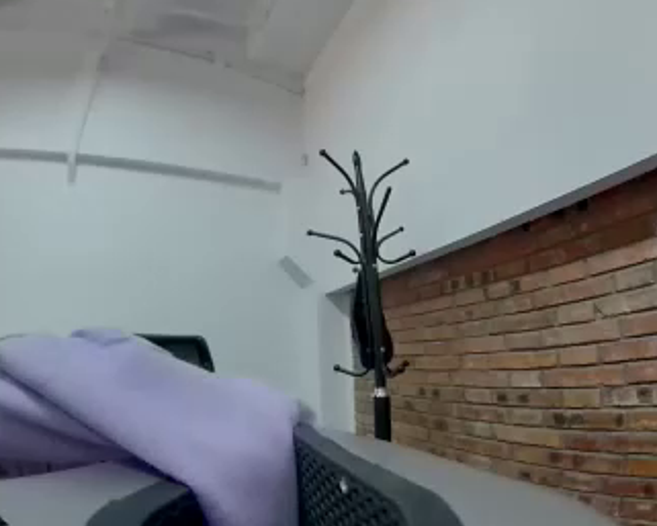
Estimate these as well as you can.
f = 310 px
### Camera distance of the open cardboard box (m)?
Not in frame

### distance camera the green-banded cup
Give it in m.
Not in frame

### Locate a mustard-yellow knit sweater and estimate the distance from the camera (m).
No mustard-yellow knit sweater in this image

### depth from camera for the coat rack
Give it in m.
0.91

